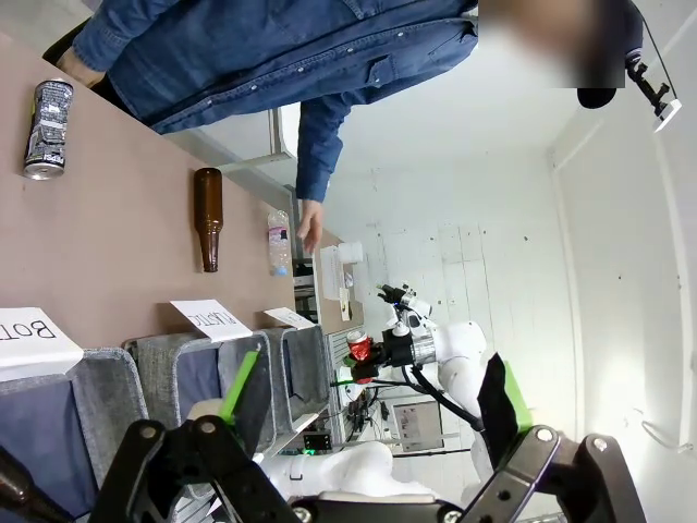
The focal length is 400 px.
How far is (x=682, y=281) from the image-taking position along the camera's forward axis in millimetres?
1774

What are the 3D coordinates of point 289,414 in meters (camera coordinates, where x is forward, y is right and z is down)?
(0.763, -0.121, 0.299)

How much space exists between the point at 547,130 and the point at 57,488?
12.002 feet

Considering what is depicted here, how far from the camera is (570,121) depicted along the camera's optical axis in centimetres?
282.4

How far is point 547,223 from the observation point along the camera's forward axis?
10.795ft

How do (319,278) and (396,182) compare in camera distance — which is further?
(396,182)

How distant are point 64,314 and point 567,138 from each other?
361.1 centimetres

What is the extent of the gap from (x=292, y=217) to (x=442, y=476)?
2759mm

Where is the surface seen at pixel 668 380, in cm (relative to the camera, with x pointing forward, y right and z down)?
(188.5, 207.5, 73.5)

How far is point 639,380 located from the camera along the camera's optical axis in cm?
220.4

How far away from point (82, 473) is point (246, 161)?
1.455m

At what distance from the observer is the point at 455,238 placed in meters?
3.485

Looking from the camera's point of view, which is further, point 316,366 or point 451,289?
point 451,289

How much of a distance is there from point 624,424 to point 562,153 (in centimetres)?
237.2

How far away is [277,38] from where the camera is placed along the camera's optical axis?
51.0 cm

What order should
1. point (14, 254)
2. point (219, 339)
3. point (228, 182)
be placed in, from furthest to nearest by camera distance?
point (228, 182), point (219, 339), point (14, 254)

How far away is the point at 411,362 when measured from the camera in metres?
0.902

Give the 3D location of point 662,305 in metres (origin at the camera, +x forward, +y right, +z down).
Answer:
(1.976, 2.034, 0.246)

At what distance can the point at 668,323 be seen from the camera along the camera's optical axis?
1.914 m

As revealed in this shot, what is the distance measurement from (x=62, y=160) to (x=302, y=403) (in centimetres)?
85.0

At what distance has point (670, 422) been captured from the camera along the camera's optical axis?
180.8cm

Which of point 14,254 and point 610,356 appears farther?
point 610,356

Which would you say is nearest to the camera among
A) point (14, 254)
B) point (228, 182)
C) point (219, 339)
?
point (14, 254)
